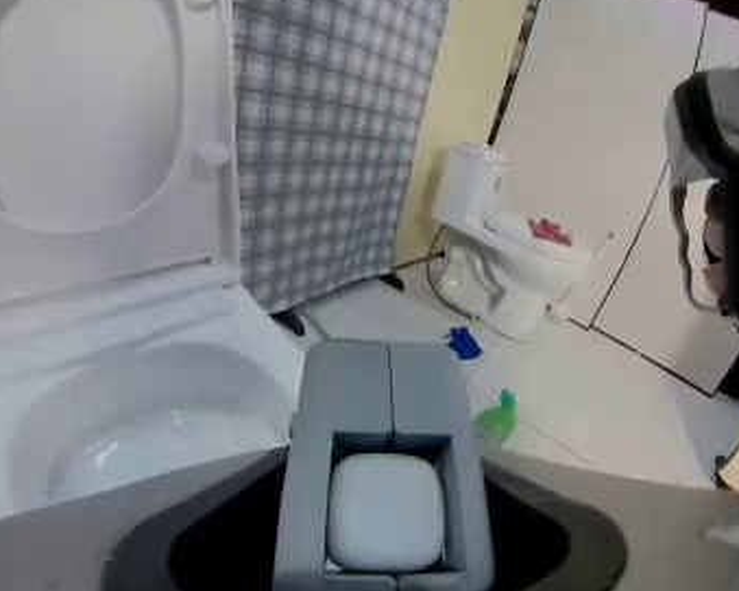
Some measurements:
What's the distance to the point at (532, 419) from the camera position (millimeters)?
Depth: 937 mm.

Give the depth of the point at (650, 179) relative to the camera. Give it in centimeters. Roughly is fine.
The point at (650, 179) sits about 124 cm away.

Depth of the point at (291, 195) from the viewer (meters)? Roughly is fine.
The depth is 0.81 m.

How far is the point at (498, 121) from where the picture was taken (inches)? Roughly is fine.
Maybe 62 in.

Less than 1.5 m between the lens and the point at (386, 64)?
Yep.

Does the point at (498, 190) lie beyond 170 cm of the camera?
Nope.

